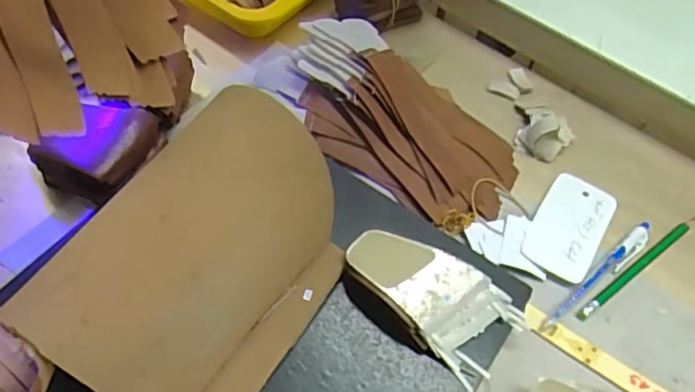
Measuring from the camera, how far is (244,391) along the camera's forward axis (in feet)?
1.139

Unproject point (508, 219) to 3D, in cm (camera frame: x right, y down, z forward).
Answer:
(13.0, 2.0, 46.5)

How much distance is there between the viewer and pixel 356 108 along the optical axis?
0.479m

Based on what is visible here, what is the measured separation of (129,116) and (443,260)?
26.6 centimetres

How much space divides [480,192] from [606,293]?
0.396 feet

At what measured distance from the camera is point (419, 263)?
381 millimetres

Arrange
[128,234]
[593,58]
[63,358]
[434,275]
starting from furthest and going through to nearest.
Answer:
[593,58] > [434,275] > [128,234] > [63,358]

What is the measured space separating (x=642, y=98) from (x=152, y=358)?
489mm

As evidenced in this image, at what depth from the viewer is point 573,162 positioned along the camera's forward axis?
50.8 centimetres

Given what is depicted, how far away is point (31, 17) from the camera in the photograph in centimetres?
27.1

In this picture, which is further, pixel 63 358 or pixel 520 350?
pixel 520 350

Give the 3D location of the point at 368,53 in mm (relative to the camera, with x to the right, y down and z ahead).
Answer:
(17, -122, 490)

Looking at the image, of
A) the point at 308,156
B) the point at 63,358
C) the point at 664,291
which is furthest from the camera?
the point at 664,291

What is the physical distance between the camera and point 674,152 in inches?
20.96

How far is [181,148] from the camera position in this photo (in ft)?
1.016

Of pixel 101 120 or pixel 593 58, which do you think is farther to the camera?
pixel 593 58

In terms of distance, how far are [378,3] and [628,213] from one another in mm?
291

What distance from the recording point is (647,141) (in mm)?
533

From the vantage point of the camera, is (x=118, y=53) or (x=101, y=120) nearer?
(x=118, y=53)

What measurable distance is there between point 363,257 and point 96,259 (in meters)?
0.183

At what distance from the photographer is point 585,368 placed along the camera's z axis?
1.334ft

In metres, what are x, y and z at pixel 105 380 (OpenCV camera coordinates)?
(-0.113, 0.086, 0.246)

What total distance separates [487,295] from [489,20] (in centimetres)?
31.2
